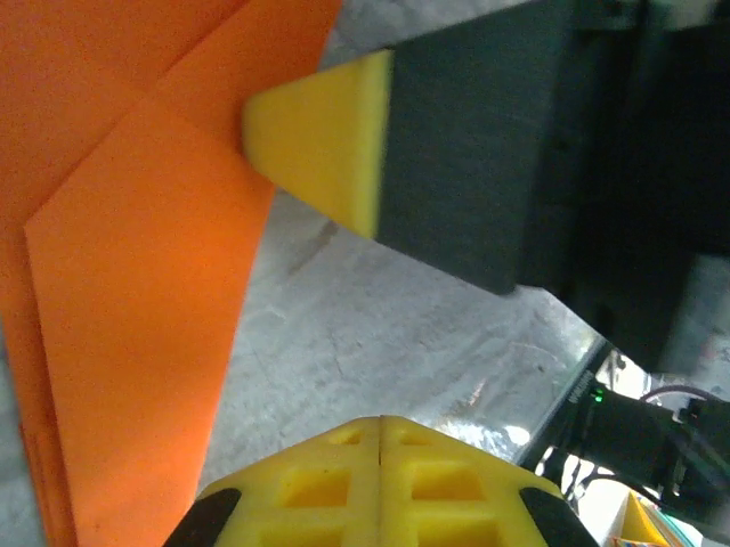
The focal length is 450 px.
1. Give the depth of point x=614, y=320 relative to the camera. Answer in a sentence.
Along the camera's viewing axis, point x=614, y=320 is 8.8 centimeters out.
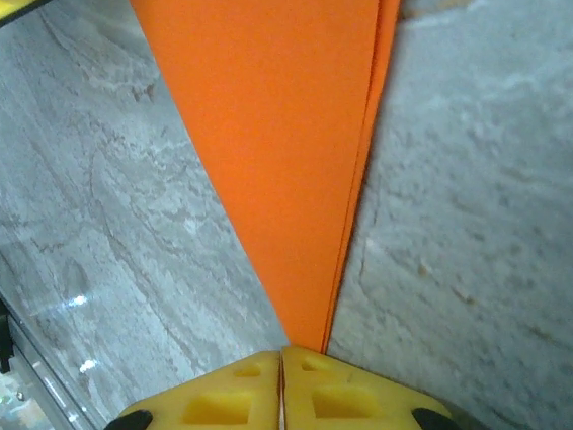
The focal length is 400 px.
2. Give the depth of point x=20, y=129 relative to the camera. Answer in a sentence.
Along the camera's viewing axis, point x=20, y=129 is 18.2 centimeters out.
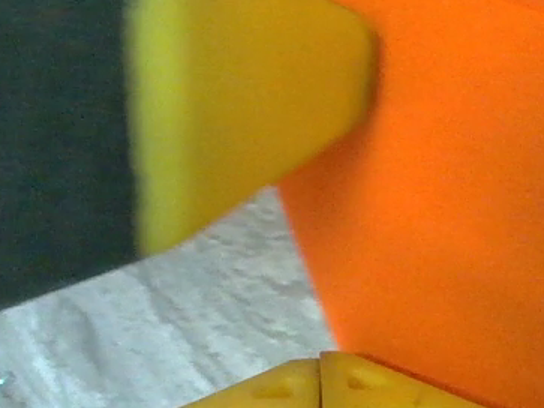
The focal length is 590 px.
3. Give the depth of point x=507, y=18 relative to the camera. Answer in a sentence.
Along the camera's viewing axis, point x=507, y=18 is 6.9 centimeters out.
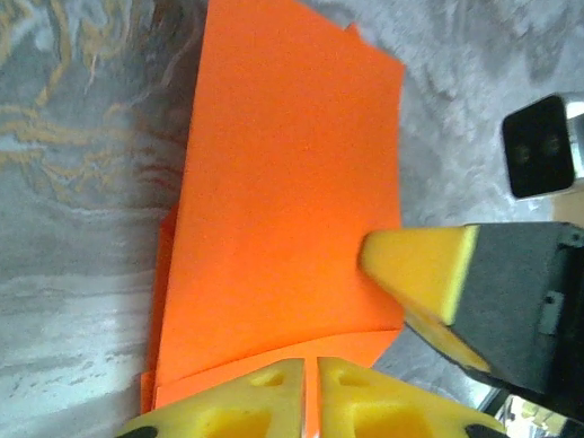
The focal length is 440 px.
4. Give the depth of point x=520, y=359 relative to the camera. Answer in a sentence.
Along the camera's viewing axis, point x=520, y=359 is 14.3 centimeters out.
